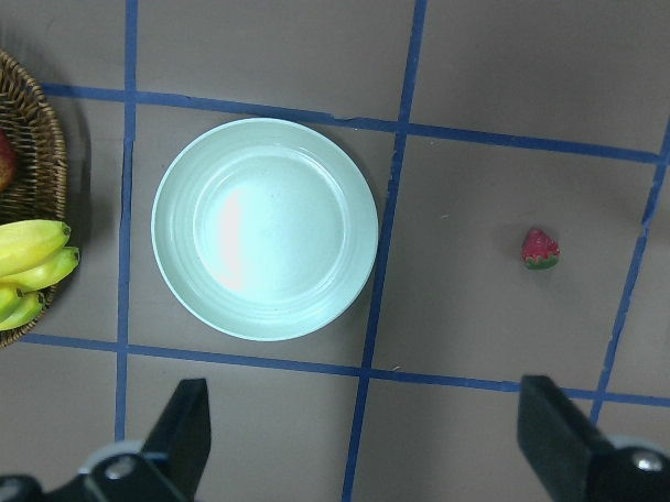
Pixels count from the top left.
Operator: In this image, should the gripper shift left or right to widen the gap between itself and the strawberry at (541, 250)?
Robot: left
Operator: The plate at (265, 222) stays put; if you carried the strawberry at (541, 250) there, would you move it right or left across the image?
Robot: left
